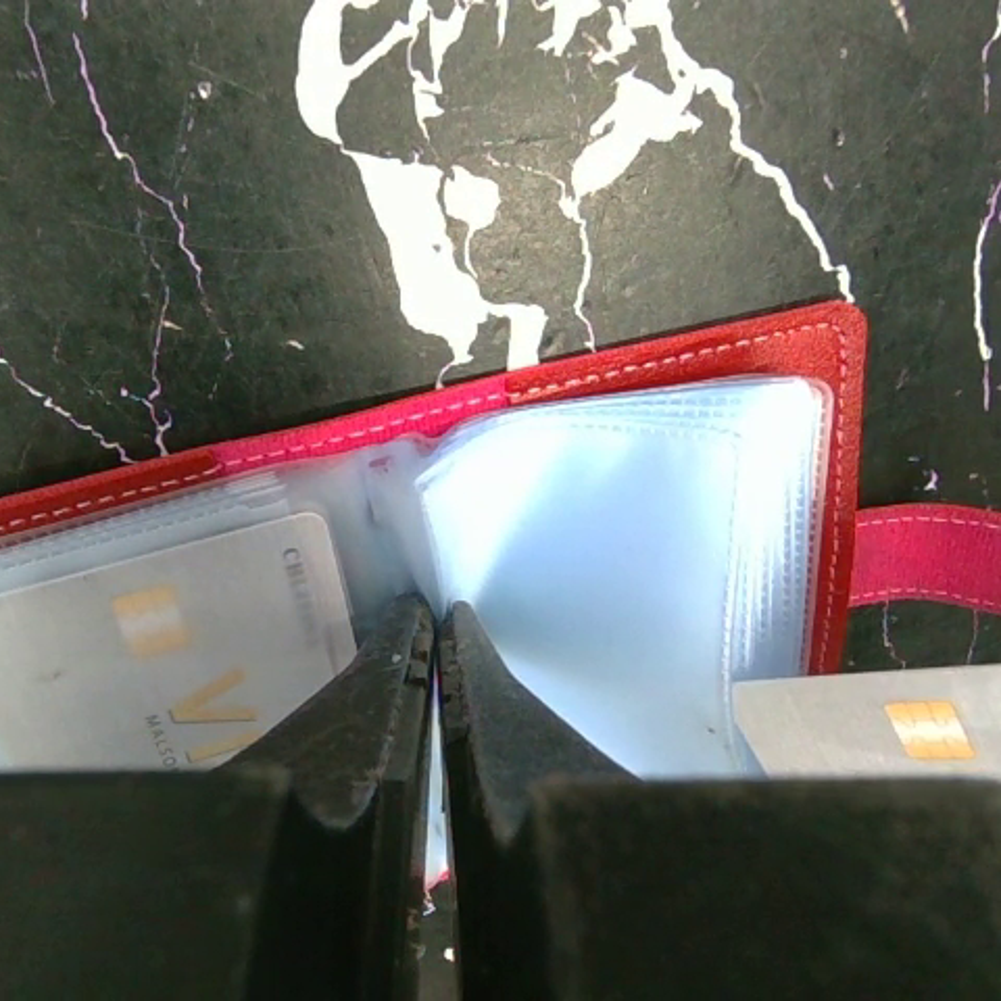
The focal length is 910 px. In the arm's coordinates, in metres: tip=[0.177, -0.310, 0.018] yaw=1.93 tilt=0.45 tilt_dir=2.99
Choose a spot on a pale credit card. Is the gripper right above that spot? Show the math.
Pale credit card: at (140, 662)
Where the gripper would land: (428, 605)
Gap right in the image ≈ -0.046 m
Gap up in the image ≈ 0.003 m
Image right, in the arm's axes = (cos(yaw), sin(yaw)) = (cos(1.93), sin(1.93)) = (-0.352, 0.936)
Image up, in the arm's axes = (-sin(yaw), cos(yaw)) = (-0.936, -0.352)
Move = gap right * image right + gap up * image up = -0.046 * (-0.352, 0.936) + 0.003 * (-0.936, -0.352) = (0.013, -0.044) m
New position = tip + move = (0.177, -0.310) + (0.013, -0.044) = (0.190, -0.354) m
Distance to move = sqrt(0.013^2 + (-0.044)^2) = 0.046 m
Lined up (within 0.02 m)? 0.046 >= 0.02, so no
